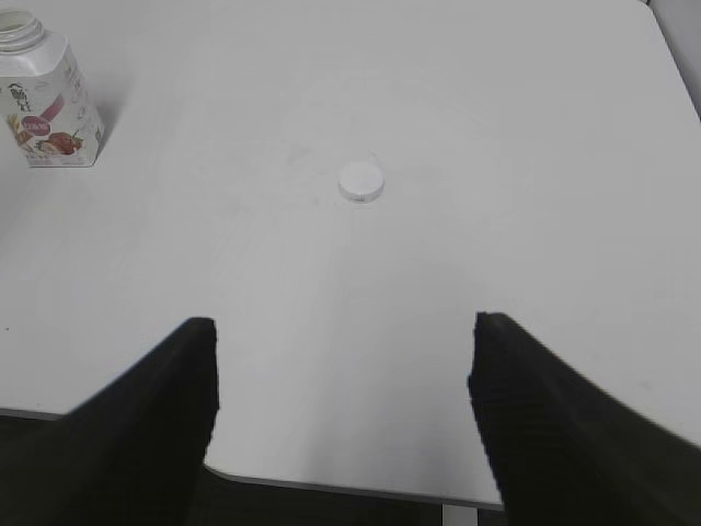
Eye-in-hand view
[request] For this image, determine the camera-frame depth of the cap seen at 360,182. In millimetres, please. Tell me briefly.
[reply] Depth: 456 mm.
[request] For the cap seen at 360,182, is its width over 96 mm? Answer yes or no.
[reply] No
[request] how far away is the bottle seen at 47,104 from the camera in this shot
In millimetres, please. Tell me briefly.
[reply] About 400 mm from the camera.
